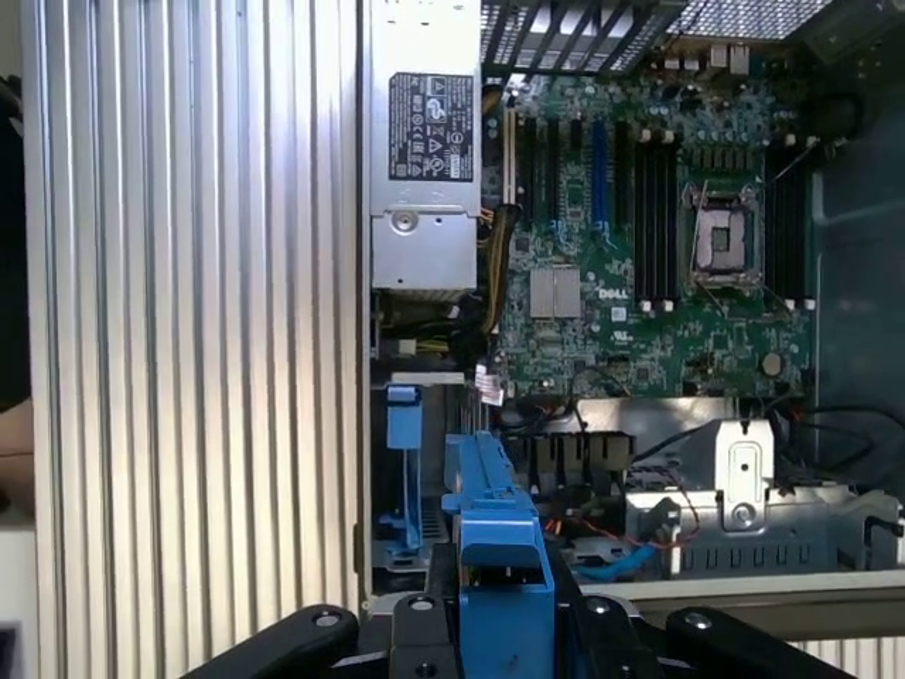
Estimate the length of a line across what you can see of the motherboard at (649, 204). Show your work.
Actual size: about 29.1 cm
Edges: (649, 72), (649, 396)
Apparent size = 396 - 72 = 324 px
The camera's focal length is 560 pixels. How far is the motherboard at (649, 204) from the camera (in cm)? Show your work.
Distance = focal length * actual size / apparent size = 560 * 29.1 / 324 = 50.3 cm
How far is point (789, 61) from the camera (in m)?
0.491
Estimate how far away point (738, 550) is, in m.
0.422
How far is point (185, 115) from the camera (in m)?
0.486
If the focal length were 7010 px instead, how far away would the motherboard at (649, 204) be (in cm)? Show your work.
Distance = focal length * actual size / apparent size = 7010 * 29.1 / 324 = 629.6 cm
